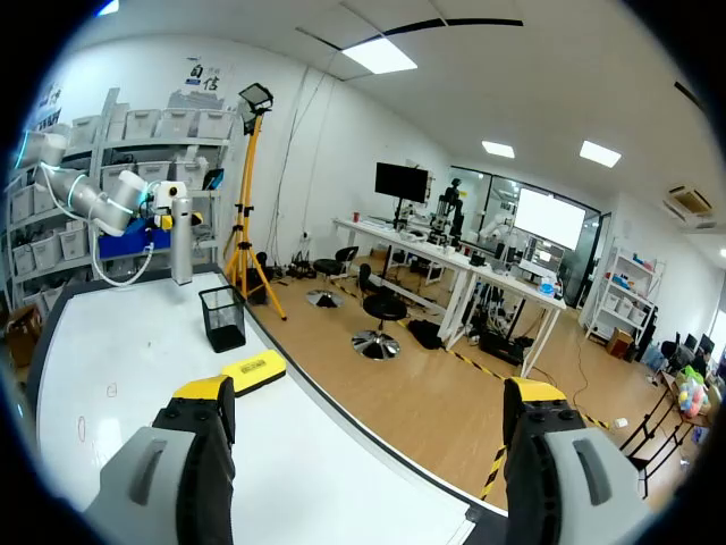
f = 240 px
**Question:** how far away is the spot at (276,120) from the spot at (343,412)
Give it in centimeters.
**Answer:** That's roughly 281 cm.

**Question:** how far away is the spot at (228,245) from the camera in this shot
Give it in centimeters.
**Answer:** Somewhere near 204 cm.

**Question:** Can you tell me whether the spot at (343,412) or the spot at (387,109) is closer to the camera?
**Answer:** That's the spot at (343,412).

